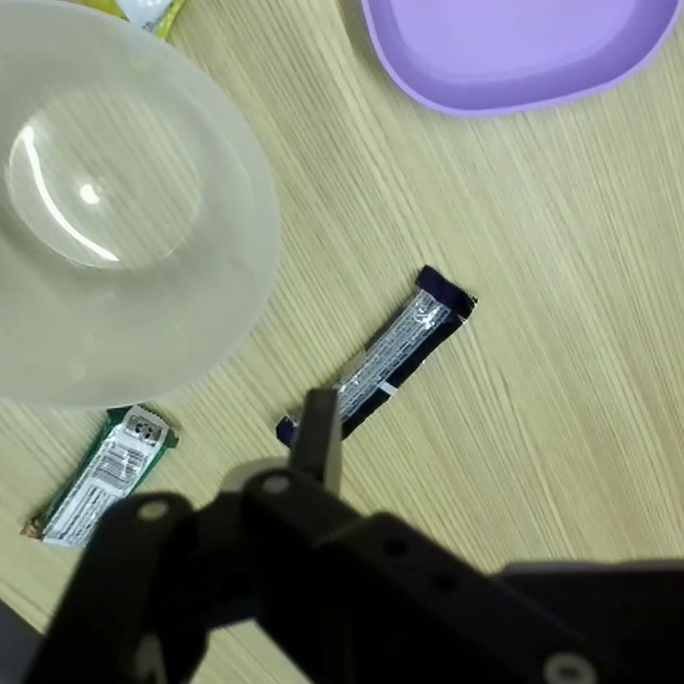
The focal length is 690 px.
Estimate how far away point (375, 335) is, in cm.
47.3
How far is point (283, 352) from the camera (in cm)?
47.2
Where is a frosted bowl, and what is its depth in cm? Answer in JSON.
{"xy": [144, 313], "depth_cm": 42.5}
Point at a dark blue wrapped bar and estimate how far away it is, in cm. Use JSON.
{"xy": [404, 347], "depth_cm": 46.3}
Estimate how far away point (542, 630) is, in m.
0.074
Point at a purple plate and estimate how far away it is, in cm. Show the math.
Position in the image: (514, 58)
Opposite edges: (378, 58), (650, 58)
Apparent size = 650 - 378 = 272 px
Real size ≈ 15.7 cm
Depth = focal length · real size / apparent size = 690 · 15.7 / 272 = 39.8 cm
